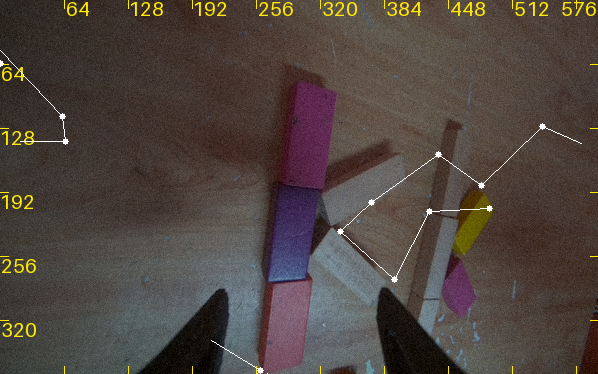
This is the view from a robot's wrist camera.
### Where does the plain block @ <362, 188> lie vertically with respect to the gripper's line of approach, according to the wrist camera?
0.5 inches up

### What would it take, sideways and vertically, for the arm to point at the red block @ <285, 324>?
0.5 inches left and 2.3 inches down

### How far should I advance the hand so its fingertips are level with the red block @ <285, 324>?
0.9 inches

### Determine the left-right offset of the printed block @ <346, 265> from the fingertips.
1.3 inches right

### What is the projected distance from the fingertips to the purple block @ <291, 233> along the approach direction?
1.8 inches

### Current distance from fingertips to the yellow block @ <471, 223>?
8.3 inches

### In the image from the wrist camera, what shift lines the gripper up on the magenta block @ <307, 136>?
0.1 inches right and 2.0 inches up

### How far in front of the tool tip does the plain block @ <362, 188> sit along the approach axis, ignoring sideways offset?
2.9 inches

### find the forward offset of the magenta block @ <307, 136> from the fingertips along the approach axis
2.7 inches

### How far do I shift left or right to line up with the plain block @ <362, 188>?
1.8 inches right

